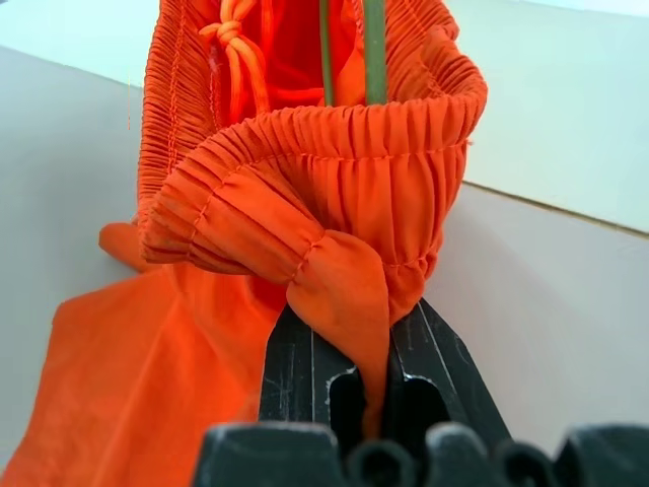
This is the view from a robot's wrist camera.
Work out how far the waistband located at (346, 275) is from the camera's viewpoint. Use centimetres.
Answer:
6.2 cm
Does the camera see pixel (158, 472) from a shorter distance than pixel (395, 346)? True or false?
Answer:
False
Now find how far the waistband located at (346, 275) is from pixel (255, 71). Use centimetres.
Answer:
10.6 cm
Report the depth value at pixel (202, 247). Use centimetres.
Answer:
6.9 cm
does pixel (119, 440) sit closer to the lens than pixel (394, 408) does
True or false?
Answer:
False
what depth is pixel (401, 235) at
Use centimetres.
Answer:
6.8 cm
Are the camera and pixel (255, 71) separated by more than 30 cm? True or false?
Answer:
False
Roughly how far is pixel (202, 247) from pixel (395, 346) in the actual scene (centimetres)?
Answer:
3.6 cm
